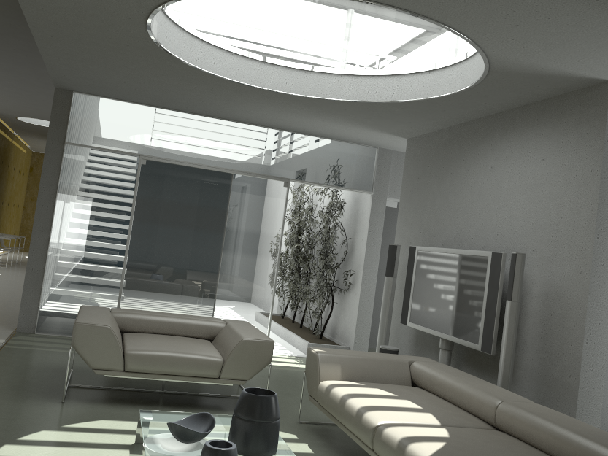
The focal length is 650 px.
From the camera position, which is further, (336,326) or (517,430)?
(336,326)

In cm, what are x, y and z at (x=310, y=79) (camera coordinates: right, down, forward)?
(6, -138, 594)

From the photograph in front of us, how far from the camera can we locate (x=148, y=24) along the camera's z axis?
174 inches

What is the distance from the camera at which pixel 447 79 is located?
17.3 feet

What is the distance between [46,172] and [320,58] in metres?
3.41

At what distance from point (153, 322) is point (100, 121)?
9.42 ft

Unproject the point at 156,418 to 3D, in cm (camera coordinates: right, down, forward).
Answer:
(-86, 111, 381)

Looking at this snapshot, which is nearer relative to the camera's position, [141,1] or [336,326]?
[141,1]

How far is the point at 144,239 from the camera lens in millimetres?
7341

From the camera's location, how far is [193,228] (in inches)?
295

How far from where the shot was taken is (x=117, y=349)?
4653mm

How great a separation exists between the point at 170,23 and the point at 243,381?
2825 millimetres

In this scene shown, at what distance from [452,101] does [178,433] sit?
3548mm

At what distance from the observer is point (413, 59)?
5343 millimetres

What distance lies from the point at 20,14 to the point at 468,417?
5.79 m

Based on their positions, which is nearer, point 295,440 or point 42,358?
point 295,440

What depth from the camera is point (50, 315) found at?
710cm

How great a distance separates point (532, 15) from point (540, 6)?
136 millimetres

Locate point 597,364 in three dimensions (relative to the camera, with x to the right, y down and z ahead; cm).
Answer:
(195, 90, 435)

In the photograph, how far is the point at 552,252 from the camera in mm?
4723

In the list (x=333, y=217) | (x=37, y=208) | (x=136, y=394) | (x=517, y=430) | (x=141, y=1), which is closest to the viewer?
(x=517, y=430)

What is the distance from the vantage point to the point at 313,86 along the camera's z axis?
594cm

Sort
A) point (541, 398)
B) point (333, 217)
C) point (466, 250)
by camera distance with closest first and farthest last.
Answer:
point (541, 398) < point (466, 250) < point (333, 217)
